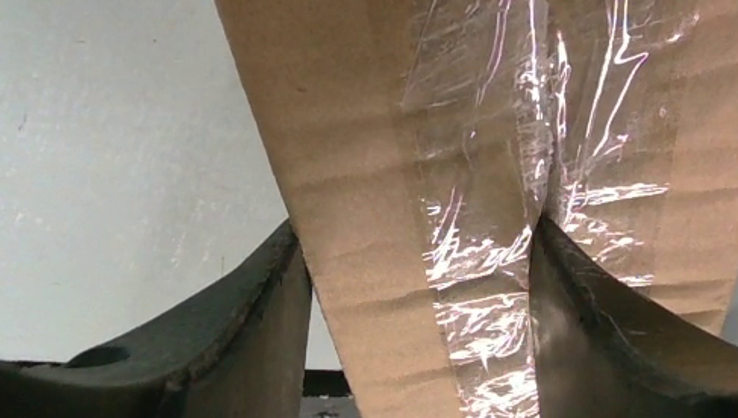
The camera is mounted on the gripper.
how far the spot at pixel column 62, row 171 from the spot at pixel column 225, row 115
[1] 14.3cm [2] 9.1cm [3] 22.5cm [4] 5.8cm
[4] 5.8cm
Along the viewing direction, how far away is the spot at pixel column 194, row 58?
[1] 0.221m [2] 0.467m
[1] 0.221m
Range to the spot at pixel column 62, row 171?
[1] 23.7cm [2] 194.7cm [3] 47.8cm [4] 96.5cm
[1] 23.7cm
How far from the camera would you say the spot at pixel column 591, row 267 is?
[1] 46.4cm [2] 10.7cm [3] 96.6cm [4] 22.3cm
[2] 10.7cm
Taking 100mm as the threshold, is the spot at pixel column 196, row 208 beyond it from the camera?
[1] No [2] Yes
[2] Yes
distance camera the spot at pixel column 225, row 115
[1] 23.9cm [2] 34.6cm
[1] 23.9cm
